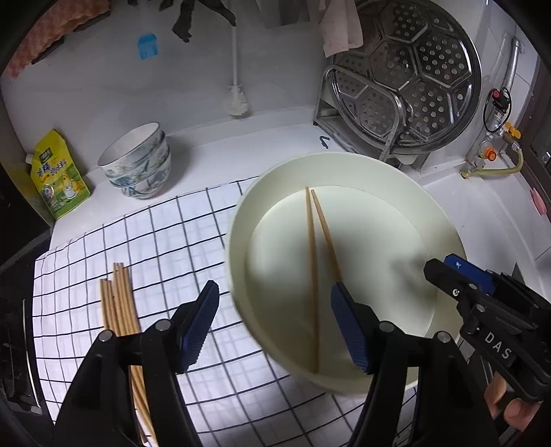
Tell me how far into the scene the point at (x=277, y=125) sits, measured from the camera. Reply in plain English.
Its depth is about 43 centimeters.
distance camera the basin near (x=444, y=220)
Reply in plain English.
The depth is 22 centimeters.
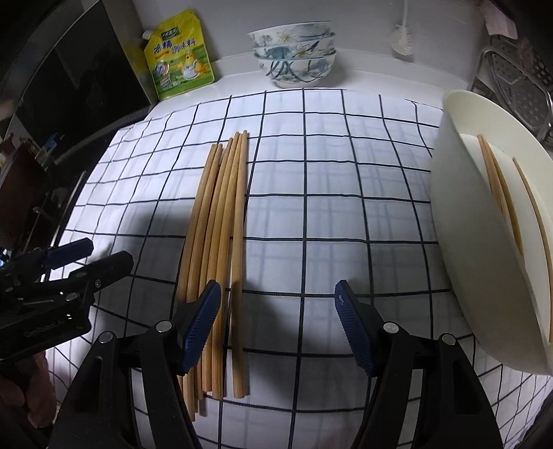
Tell me how far into the scene the point at (x=227, y=137) sits, measured from the camera. Reply in plain English.
Its depth is about 21 centimeters.
distance camera the point at (x=217, y=168)
Reply in plain English.
The depth is 19 centimeters.
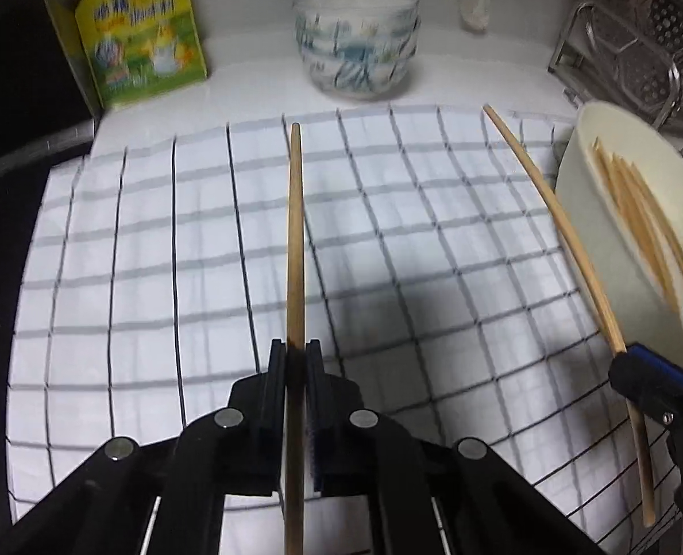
Tell me how far into the scene the white bowl near (x=582, y=199) sits, measured from the camera. Reply in plain English.
Its depth is about 21 centimeters.
distance camera the checked cloth near (x=157, y=291)
Reply in plain English.
The depth is 20 centimeters.
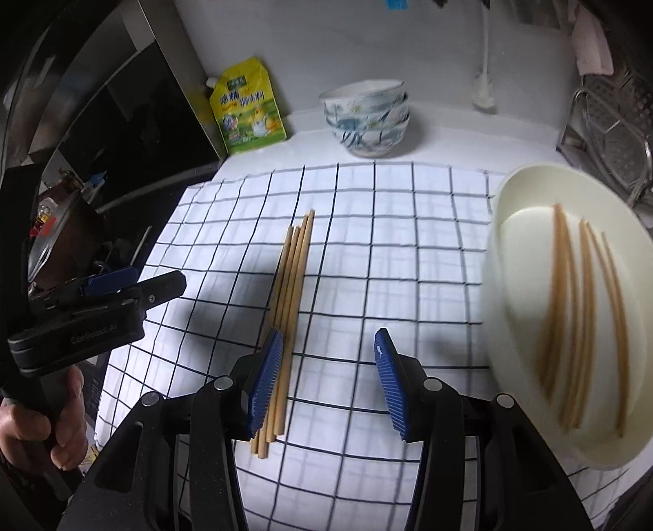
Tell me how far into the scene the point at (x=385, y=208) sits, measured from the camera. Reply in plain English.
Its depth is about 27 centimeters.
distance camera the cream bowl near (x=526, y=261)
Reply in plain English.
The depth is 18 centimeters.
